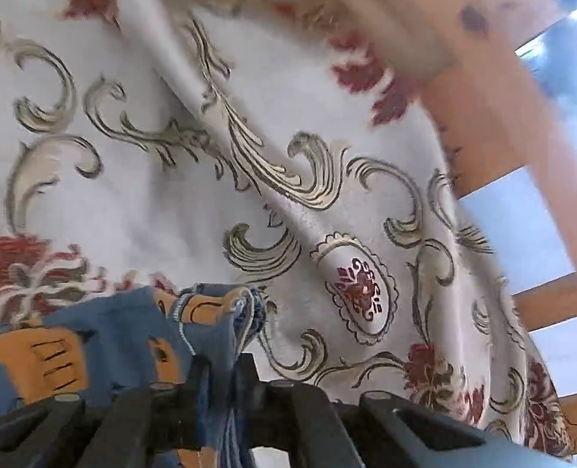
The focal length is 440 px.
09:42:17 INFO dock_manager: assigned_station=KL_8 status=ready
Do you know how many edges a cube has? A cube has twelve edges.
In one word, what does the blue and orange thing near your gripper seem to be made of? Fabric
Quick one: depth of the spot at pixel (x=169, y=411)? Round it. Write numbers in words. Ten centimetres.
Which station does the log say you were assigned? KL_8
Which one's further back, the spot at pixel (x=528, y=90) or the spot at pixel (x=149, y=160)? The spot at pixel (x=528, y=90).
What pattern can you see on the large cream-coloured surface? Scrollwork and dark red flowers
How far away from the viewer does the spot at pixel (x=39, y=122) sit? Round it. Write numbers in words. Twenty-four centimetres.
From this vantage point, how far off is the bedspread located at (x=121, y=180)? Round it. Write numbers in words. Twenty-six centimetres.
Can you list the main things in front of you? Two patterned cloths, black gripper jaws, blurry brownish bars
